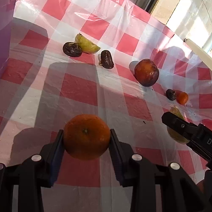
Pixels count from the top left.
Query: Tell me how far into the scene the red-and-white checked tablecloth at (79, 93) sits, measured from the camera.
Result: 7.4 inches
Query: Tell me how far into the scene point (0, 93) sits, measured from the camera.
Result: 4.7 inches
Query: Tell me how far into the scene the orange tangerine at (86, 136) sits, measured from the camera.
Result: 3.7 inches
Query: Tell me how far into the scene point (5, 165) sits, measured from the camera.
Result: 3.2 inches
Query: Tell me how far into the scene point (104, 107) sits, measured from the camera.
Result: 7.6 inches
